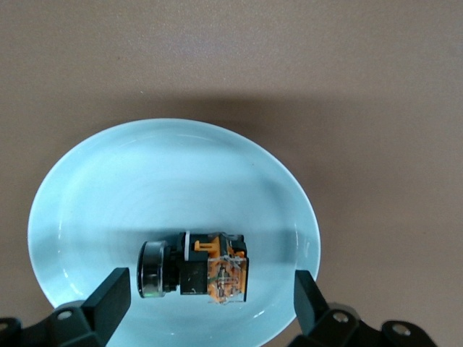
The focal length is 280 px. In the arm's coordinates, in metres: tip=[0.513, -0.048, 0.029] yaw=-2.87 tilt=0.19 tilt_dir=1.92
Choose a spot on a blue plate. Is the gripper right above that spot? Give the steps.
Blue plate: pixel (142, 181)
Going straight down, the gripper lands at: (215, 269)
Gap right in the image ≈ -0.046 m
Gap up in the image ≈ 0.049 m
Image right, in the arm's axes = (cos(yaw), sin(yaw)) = (cos(-2.87), sin(-2.87)) = (-0.963, -0.268)
Image up, in the arm's axes = (-sin(yaw), cos(yaw)) = (0.268, -0.963)
Move = gap right × image right + gap up × image up = -0.046 × (-0.963, -0.268) + 0.049 × (0.268, -0.963) = (0.057, -0.035) m
New position = tip + move = (0.513, -0.048) + (0.057, -0.035) = (0.570, -0.083) m
Length of the move = √(0.057² + (-0.035)²) = 0.067 m
Lined up (within 0.02 m)? 0.067 ≥ 0.02, so no
